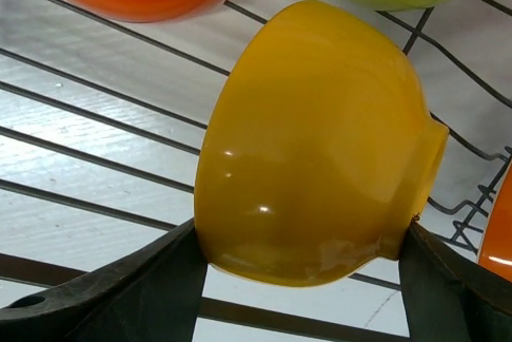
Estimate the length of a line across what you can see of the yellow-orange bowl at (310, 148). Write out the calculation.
Physical size ≈ 8.9 cm
Edges: (268, 283), (371, 26)
Size in the image = sqrt((371 - 268)^2 + (283 - 26)^2) = 277 px
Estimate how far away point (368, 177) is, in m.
0.120
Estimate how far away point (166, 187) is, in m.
0.250
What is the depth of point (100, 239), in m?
0.256
